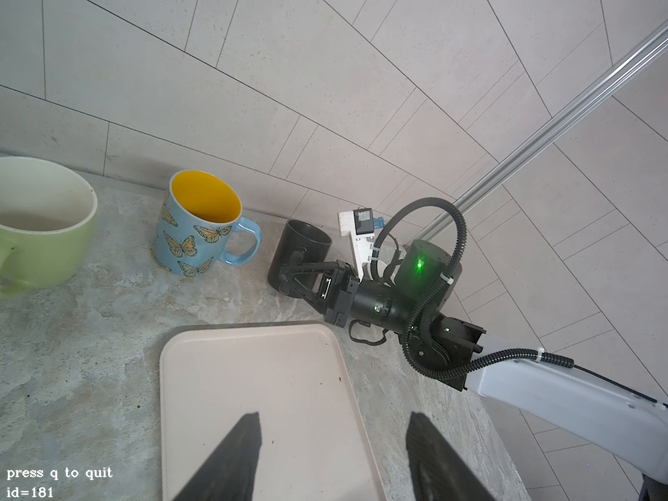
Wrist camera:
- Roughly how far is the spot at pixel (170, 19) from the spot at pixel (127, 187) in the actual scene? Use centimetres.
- About 22.1 cm.
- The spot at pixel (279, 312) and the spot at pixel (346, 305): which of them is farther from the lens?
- The spot at pixel (279, 312).
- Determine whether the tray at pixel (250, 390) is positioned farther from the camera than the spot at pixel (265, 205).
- No.
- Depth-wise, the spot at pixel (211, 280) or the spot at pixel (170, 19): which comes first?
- The spot at pixel (170, 19).
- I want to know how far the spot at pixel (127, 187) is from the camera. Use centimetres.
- About 42.5 cm.
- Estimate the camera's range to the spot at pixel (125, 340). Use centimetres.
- About 31.0 cm.
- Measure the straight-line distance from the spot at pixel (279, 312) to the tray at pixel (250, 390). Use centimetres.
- About 12.9 cm.
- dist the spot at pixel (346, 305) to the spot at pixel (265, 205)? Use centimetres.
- About 32.8 cm.
